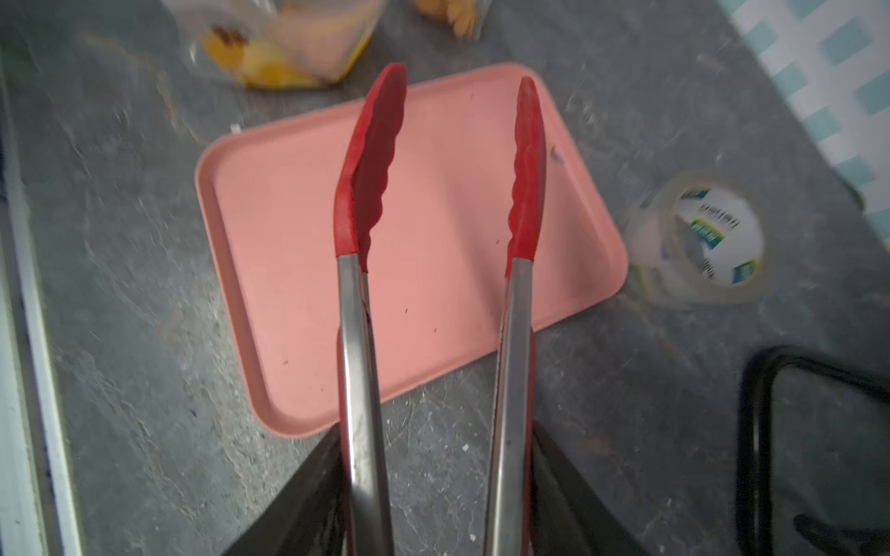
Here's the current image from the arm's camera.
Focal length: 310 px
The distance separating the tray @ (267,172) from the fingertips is 25 cm.
